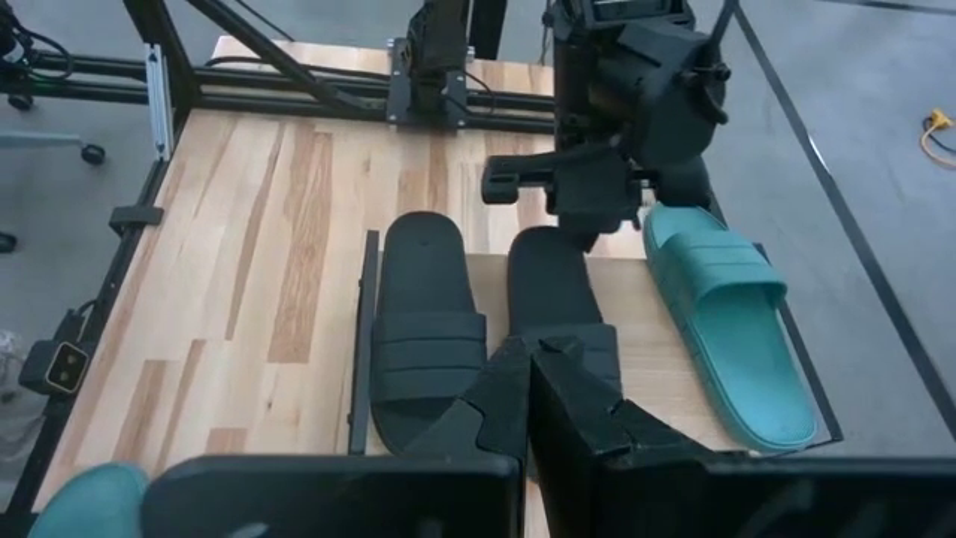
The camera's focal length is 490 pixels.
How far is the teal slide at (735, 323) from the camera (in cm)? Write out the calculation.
Real size: about 9.8 cm
Endpoints: (686, 346), (780, 303)
Apparent size = sqrt((780 - 686)^2 + (346 - 303)^2) = 103 px
Distance = focal length * real size / apparent size = 490 * 9.8 / 103 = 46.6 cm
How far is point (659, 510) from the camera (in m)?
0.044
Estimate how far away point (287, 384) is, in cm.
54.5
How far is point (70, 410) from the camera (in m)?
0.501
